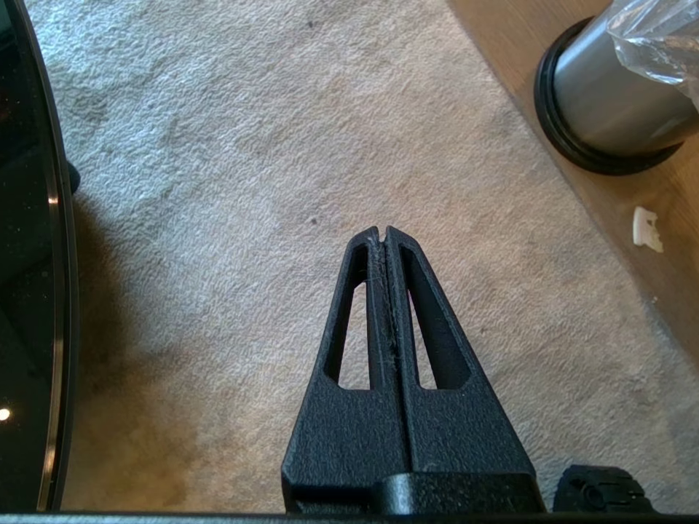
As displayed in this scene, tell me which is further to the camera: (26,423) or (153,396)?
(153,396)

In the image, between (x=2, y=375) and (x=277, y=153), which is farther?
(x=277, y=153)

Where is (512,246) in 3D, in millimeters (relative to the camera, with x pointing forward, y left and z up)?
(666, -223, 21)

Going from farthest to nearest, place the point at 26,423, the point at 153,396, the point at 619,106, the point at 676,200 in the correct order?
the point at 676,200 > the point at 153,396 > the point at 619,106 > the point at 26,423

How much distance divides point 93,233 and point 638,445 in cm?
79.2

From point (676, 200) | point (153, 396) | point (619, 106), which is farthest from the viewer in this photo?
point (676, 200)

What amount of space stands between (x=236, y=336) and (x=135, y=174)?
0.262m

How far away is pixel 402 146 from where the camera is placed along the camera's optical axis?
0.670 metres

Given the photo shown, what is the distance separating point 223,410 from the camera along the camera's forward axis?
2.050 ft

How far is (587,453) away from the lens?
0.644 meters

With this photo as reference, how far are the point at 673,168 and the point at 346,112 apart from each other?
47.2 cm

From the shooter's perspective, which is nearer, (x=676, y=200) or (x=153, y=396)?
(x=153, y=396)

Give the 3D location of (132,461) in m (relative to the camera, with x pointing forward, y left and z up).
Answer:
(0.613, 0.284, -0.262)

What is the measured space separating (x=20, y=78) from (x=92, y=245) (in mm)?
468

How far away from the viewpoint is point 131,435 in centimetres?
61.7

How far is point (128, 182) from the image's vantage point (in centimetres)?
64.8

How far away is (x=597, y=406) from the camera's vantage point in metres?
0.651

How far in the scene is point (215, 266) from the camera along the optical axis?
0.642 meters

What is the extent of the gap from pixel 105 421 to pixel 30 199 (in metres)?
0.503

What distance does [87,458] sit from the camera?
612 millimetres

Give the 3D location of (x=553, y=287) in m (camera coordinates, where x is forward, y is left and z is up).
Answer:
(0.663, -0.279, -0.036)

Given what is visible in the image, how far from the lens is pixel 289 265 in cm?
64.7

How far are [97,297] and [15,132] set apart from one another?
1.535 ft
